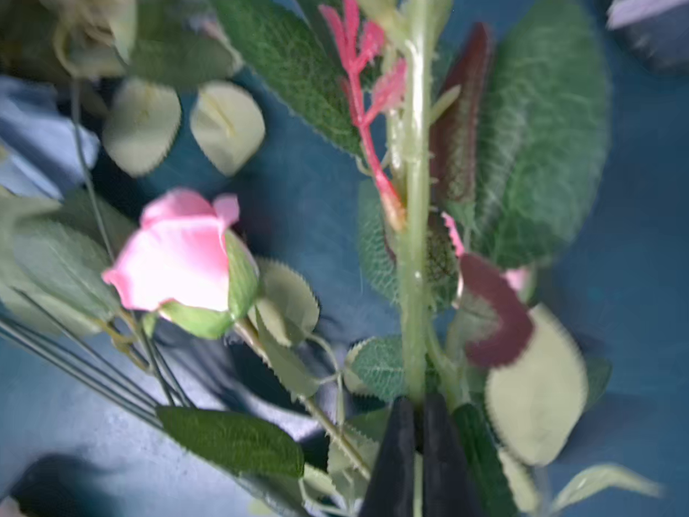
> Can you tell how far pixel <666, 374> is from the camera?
about 0.199 meters
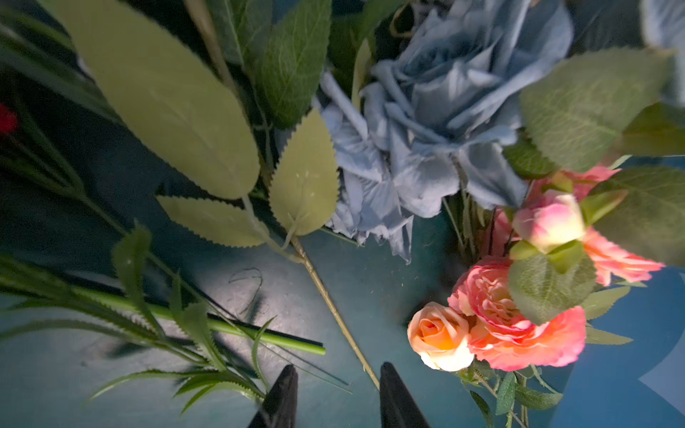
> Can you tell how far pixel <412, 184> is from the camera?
about 0.098 meters
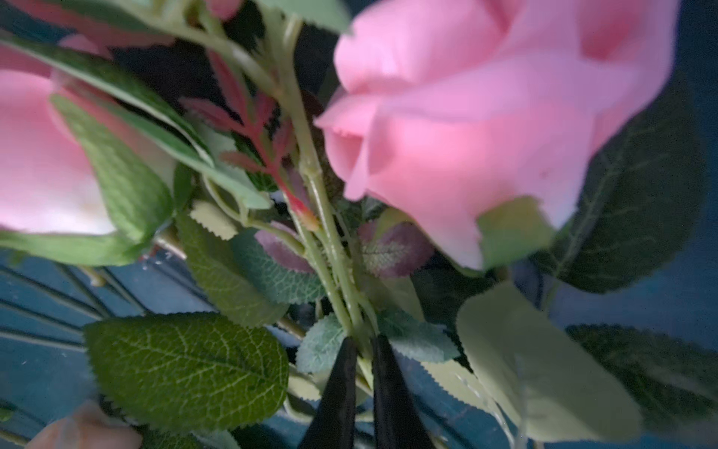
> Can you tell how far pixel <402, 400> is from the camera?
about 0.069 meters
